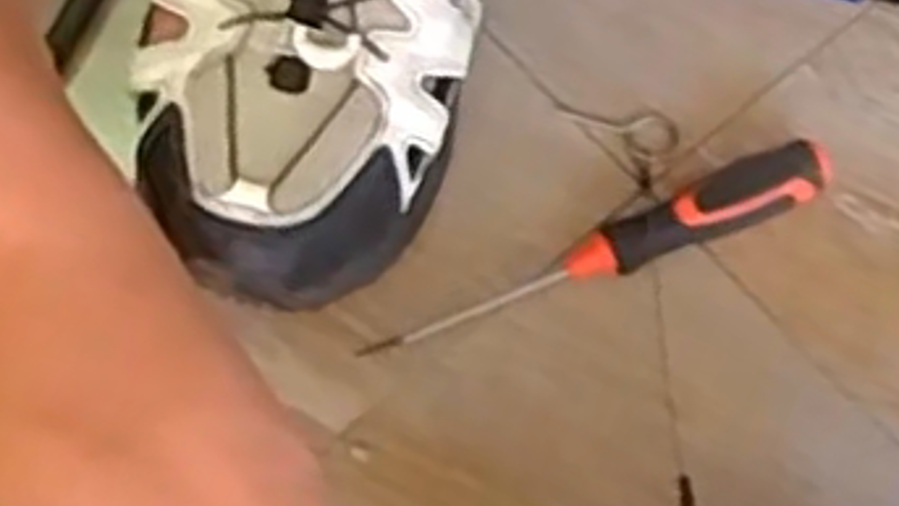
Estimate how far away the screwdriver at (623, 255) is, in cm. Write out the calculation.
Edge pixels: (363, 351), (829, 169)
Physical size across the line of sight: about 16.8 cm
Size in pixels = sqrt((829 - 363)^2 + (351 - 169)^2) = 500 px
Focal length: about 1570 px
Depth = focal length * physical size / size in pixels = 1570 * 16.8 / 500 = 52.8 cm
